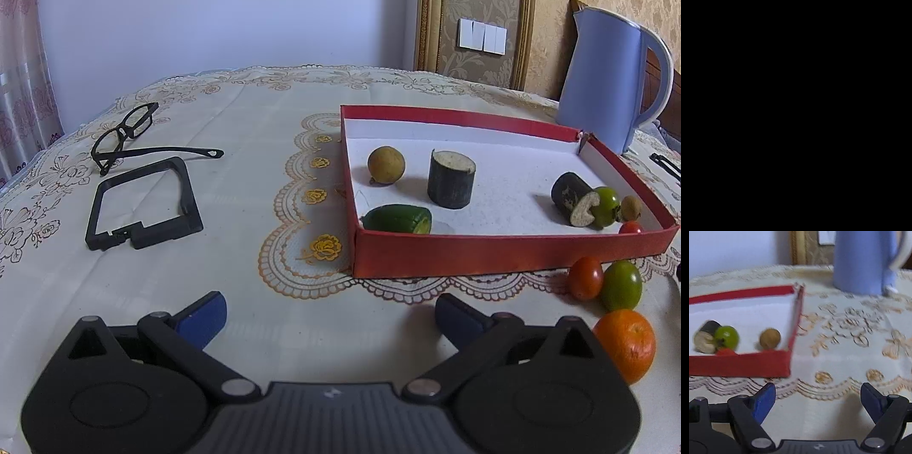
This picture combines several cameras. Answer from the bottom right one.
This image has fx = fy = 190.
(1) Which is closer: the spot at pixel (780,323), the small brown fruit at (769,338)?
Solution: small brown fruit at (769,338)
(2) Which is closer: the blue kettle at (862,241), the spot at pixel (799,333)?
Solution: spot at pixel (799,333)
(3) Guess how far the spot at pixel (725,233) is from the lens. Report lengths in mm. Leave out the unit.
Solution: 814
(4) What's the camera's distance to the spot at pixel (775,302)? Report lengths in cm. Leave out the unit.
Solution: 33.3
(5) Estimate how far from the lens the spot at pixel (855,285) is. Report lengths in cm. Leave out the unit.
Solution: 36.1
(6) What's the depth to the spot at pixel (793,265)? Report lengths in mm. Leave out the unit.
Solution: 844
